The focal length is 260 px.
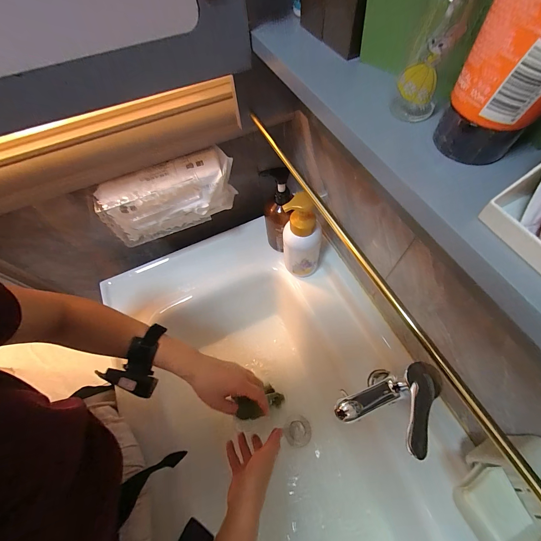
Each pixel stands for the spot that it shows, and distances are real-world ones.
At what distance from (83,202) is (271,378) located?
20.59 inches

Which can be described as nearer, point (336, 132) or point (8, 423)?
point (336, 132)

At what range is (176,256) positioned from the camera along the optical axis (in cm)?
62.5

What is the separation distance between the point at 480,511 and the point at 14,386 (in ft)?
1.70

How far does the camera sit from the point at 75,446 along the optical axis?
12.25 inches

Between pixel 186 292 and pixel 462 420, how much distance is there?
565 mm

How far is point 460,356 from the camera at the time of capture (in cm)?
33.9

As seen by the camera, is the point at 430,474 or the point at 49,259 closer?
the point at 430,474

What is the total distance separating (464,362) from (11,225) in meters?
0.74

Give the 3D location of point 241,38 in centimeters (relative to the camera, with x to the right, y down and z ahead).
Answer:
(-3.5, -27.9, 30.7)

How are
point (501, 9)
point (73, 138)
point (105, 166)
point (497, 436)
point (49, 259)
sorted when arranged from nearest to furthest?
point (501, 9) → point (497, 436) → point (73, 138) → point (105, 166) → point (49, 259)

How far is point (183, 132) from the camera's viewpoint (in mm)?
442

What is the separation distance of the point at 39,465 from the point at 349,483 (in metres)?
0.50

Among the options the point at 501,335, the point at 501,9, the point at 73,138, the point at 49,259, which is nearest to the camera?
the point at 501,9

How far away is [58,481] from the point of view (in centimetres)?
29.3

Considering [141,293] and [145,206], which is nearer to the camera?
[145,206]

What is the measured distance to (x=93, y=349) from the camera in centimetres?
39.2

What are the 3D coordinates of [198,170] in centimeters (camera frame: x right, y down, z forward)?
(-12.8, -18.0, 46.6)

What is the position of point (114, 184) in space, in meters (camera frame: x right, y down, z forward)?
(-0.263, -0.148, 0.444)

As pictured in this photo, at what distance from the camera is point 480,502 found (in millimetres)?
293

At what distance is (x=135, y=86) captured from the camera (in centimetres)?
34.9

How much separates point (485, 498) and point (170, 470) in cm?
42.4

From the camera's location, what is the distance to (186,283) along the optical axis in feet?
2.05
